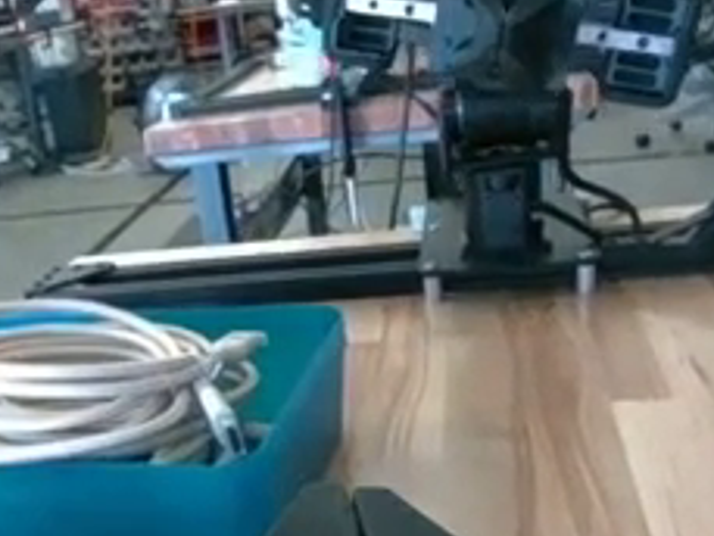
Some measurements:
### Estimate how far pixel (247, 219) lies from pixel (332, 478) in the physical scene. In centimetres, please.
Best guess: 152.2 cm.

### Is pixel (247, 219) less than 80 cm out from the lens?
No

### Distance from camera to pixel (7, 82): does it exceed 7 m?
No

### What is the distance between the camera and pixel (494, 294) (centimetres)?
It's 71.7 cm away.

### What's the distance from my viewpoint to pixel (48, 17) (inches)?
Estimated at 188.7 in.

